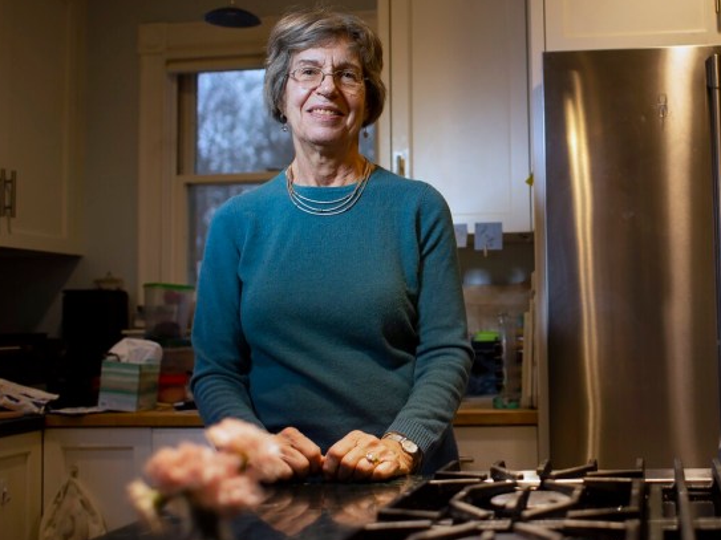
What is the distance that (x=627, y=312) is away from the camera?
2144 millimetres

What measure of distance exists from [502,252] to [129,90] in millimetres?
1544

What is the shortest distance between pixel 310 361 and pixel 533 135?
4.87 ft

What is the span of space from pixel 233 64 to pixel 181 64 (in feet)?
0.65

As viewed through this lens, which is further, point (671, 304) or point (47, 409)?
point (47, 409)

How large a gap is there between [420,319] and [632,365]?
0.91 meters

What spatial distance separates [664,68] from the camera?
2.17 metres

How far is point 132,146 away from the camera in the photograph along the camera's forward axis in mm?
3463

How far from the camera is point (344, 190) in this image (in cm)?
148

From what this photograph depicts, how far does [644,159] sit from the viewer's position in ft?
7.11

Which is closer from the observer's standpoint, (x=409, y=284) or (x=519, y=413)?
(x=409, y=284)

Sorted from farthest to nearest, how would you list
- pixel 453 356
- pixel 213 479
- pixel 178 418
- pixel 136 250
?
pixel 136 250 → pixel 178 418 → pixel 453 356 → pixel 213 479

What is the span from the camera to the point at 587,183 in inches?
86.1

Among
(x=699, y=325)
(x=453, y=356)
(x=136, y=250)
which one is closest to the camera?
(x=453, y=356)

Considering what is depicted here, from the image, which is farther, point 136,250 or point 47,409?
point 136,250

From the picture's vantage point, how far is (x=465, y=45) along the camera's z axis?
2772 mm

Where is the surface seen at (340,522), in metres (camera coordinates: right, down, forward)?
(-0.02, 0.25, 0.87)

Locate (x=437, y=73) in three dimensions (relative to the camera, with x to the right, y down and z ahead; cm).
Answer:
(24, -61, 277)

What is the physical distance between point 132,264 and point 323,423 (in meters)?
2.19

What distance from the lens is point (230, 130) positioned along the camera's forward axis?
11.5 ft

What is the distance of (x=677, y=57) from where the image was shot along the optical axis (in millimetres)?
2175

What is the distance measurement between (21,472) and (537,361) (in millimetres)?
1491

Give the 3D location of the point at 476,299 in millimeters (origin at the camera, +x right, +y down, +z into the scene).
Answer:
(400, 101, 3081)
